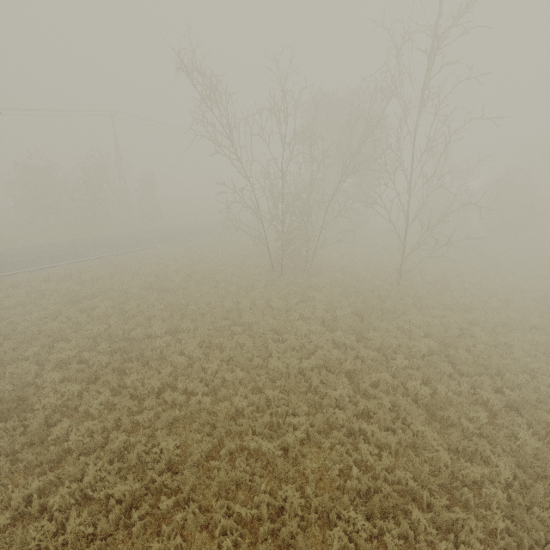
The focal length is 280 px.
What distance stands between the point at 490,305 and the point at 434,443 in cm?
1086

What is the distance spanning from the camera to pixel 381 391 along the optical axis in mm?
9430

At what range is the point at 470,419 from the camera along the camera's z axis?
8.16m

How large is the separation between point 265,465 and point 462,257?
23002 mm

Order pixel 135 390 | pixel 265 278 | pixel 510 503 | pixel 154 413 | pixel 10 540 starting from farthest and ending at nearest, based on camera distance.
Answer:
pixel 265 278, pixel 135 390, pixel 154 413, pixel 510 503, pixel 10 540

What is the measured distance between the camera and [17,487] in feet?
21.2

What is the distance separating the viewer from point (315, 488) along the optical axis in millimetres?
6574

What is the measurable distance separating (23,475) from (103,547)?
3.09m

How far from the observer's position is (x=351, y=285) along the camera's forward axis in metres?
17.1

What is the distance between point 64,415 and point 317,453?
7491 millimetres

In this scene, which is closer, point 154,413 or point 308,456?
point 308,456

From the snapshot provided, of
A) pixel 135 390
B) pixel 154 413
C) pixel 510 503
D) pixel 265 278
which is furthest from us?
pixel 265 278

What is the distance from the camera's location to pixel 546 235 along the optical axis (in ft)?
103

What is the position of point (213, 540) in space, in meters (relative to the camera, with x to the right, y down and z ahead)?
(-1.26, 5.43, 5.63)

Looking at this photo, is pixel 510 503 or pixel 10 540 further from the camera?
pixel 510 503

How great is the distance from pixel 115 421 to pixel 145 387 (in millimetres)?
1157

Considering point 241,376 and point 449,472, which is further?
point 241,376

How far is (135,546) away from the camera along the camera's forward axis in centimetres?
529

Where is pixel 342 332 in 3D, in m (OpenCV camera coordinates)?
(2.91, 2.47, 11.87)

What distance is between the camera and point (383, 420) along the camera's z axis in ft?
26.3

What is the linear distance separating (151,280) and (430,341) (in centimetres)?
1520

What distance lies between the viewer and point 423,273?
19016 millimetres
